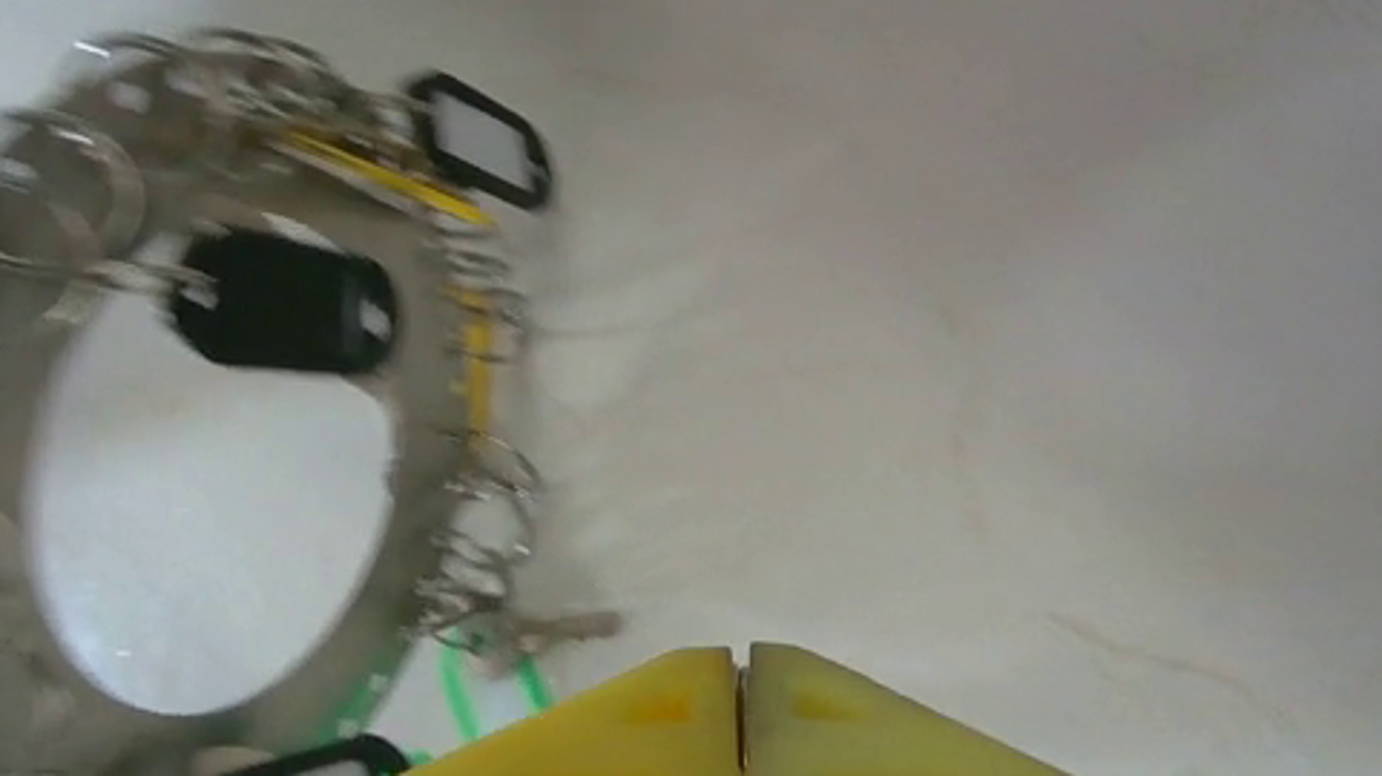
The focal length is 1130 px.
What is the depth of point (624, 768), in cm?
7.1
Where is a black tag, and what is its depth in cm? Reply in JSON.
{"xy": [481, 145], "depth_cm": 24.9}
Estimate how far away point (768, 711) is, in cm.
7.9
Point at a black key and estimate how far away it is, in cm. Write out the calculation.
Position in the image: (277, 303)
Edge pixels: (280, 370), (290, 238)
Apparent span = sqrt((290 - 280)**2 + (370 - 238)**2) = 132 px
Real span ~ 2.4 cm
Depth = focal length * real span / apparent span = 1130 * 2.4 / 132 = 20.5 cm
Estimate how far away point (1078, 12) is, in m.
0.236
